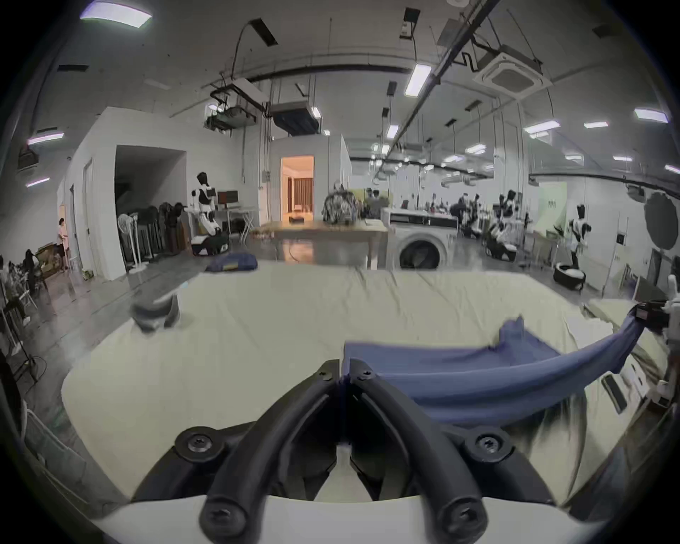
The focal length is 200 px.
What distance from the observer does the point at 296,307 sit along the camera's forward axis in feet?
2.143

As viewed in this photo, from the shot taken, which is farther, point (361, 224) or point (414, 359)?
point (361, 224)

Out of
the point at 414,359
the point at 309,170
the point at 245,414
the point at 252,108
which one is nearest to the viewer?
the point at 245,414

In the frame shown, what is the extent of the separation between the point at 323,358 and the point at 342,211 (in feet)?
3.918

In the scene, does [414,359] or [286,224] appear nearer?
[414,359]

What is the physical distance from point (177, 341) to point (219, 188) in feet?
18.868

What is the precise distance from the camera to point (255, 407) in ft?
0.994

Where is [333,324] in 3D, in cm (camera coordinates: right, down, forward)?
(-2.1, 15.3, 57.2)

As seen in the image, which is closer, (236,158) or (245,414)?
(245,414)

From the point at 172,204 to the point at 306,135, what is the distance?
4.480 m

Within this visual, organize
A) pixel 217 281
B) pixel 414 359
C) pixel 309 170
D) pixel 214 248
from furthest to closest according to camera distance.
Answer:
pixel 309 170 → pixel 214 248 → pixel 217 281 → pixel 414 359

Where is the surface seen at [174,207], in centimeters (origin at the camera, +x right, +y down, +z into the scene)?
(-355.9, -140.8, 323.4)

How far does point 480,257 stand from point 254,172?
640.3 centimetres

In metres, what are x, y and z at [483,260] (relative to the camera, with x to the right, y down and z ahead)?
(2.982, -0.257, 3.532)

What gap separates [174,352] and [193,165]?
17.286 ft

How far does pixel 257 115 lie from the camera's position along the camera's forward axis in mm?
4546

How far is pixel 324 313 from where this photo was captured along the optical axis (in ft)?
2.048

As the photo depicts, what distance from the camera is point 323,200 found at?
6.190m

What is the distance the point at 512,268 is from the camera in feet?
9.950

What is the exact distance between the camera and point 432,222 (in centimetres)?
144.8

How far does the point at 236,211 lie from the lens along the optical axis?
4.796 meters

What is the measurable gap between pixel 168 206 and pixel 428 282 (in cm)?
516.1

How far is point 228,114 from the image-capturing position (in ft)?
11.999
